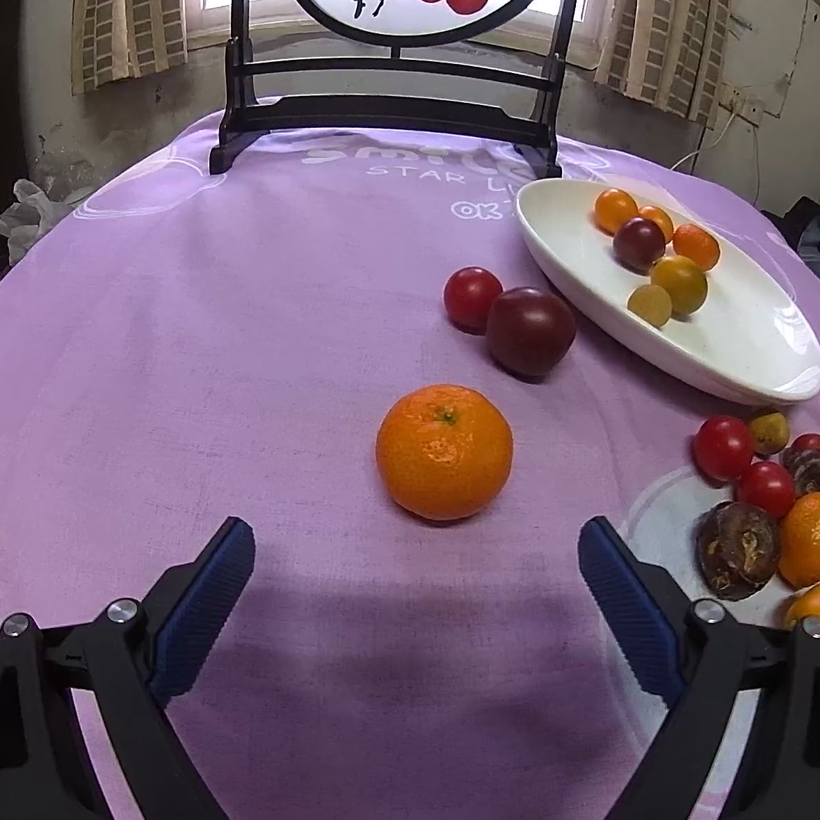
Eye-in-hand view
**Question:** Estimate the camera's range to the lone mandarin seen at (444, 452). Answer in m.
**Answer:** roughly 0.126 m

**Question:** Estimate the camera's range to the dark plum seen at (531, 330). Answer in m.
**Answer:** roughly 0.177 m

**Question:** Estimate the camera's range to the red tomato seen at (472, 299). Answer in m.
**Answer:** roughly 0.201 m

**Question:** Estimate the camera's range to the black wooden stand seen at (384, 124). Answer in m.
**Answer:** roughly 0.392 m

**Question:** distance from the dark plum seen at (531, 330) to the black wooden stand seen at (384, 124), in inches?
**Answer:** roughly 14.2 in

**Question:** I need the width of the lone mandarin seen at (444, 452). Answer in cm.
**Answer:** roughly 4.4 cm

